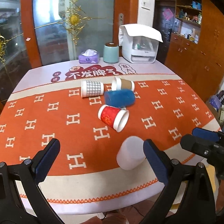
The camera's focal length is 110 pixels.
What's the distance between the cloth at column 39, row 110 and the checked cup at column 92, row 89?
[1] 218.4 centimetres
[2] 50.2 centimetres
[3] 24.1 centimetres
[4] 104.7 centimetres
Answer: 3
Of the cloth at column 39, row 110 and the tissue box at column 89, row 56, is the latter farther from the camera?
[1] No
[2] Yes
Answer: 2
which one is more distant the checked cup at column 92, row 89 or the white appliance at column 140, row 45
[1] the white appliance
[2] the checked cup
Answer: 1
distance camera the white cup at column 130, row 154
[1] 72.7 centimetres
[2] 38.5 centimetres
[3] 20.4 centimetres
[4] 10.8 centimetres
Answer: 3
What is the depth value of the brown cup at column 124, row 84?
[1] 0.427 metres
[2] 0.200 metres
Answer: 1
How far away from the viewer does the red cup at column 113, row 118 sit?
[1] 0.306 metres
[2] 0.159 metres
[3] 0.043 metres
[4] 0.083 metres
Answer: 1
